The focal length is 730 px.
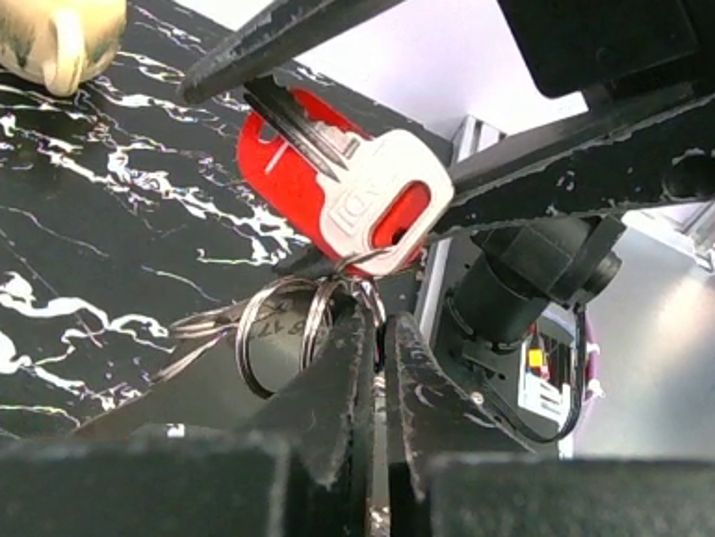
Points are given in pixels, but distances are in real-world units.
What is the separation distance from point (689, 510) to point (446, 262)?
564 millimetres

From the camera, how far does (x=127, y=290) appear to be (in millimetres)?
461

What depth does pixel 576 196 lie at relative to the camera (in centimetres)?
12.4

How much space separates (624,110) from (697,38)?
1.8 centimetres

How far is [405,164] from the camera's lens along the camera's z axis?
131mm

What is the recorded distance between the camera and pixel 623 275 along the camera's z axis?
27.38 inches

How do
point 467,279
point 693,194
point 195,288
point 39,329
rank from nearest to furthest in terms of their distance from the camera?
point 693,194, point 39,329, point 195,288, point 467,279

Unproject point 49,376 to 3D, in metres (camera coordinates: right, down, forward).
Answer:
(-0.167, 0.058, 0.402)

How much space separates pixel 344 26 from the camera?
128mm

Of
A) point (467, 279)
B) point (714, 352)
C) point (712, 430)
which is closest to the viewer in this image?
point (467, 279)

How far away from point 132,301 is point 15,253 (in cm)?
7.5

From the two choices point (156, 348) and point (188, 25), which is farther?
point (188, 25)

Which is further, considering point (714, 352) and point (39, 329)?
point (714, 352)

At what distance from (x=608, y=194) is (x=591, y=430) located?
17.78 inches

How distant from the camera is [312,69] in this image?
736 mm

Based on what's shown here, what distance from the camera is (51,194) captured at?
0.49 meters

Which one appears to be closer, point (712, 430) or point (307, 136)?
point (307, 136)

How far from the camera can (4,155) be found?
497mm

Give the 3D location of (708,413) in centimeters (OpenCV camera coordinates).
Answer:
(29.7, 12.2, 60.0)

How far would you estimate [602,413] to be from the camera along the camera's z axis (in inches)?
21.66

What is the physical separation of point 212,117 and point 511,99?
33.3 centimetres

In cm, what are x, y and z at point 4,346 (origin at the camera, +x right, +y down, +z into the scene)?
(-19.1, 4.2, 40.3)

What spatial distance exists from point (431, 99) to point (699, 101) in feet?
2.25
